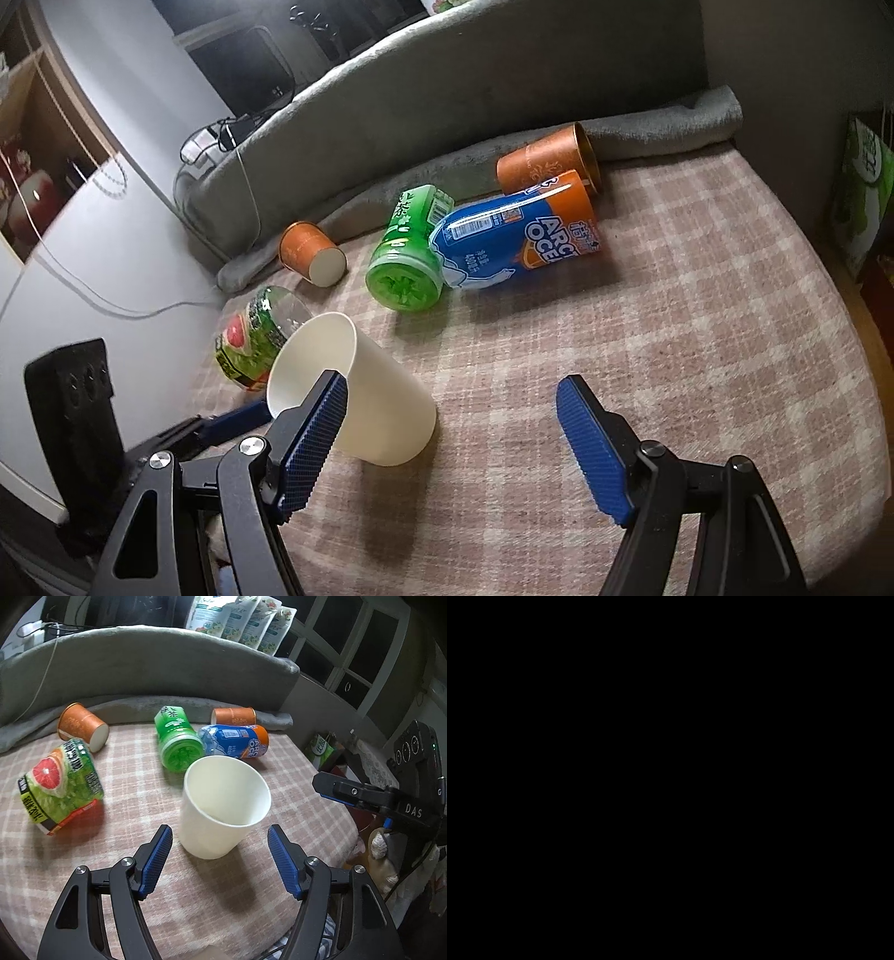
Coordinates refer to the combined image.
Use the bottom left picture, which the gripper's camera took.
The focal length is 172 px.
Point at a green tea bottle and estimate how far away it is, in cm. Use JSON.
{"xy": [177, 740], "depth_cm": 21.3}
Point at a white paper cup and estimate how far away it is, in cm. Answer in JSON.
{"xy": [223, 809], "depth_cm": 19.3}
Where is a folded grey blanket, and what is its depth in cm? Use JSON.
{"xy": [139, 709], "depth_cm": 28.9}
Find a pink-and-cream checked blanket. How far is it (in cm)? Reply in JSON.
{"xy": [186, 894], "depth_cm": 14.9}
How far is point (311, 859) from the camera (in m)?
0.073
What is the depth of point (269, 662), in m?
0.343
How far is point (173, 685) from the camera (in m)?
0.318
